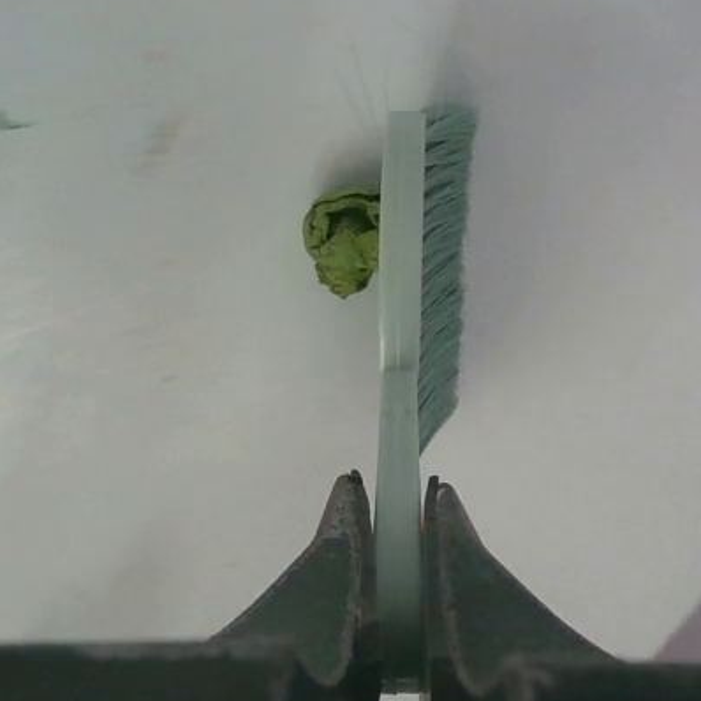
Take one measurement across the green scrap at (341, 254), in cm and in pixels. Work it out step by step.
Physical size ≈ 3.7 cm
Opposite edges: (341, 191), (341, 296)
Size in the image = 296 − 191 = 105 px
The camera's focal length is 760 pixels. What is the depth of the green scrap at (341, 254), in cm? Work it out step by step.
Distance = focal length × physical size / size in the image = 760 × 3.7 / 105 = 26.8 cm
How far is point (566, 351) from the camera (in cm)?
30.5
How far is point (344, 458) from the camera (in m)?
0.311
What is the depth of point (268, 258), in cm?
26.6
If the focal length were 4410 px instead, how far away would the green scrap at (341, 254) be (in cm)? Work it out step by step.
Distance = focal length × physical size / size in the image = 4410 × 3.7 / 105 = 155.4 cm
